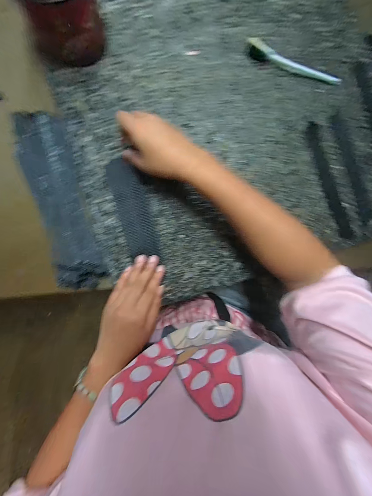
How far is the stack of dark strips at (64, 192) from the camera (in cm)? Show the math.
Opposite edges: (32, 112), (83, 288)
True size: about 25.8 cm
Size in pixels = sqrt((83 - 32)^2 + (288 - 112)^2) = 183 px
Focal length: about 210 px
Distance = focal length * true size / size in pixels = 210 * 25.8 / 183 = 29.6 cm
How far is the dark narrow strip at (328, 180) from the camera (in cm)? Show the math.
Opposite edges: (308, 122), (347, 239)
True size: about 22.1 cm
Size in pixels = sqrt((347 - 308)^2 + (239 - 122)^2) = 123 px
Distance = focal length * true size / size in pixels = 210 * 22.1 / 123 = 37.7 cm
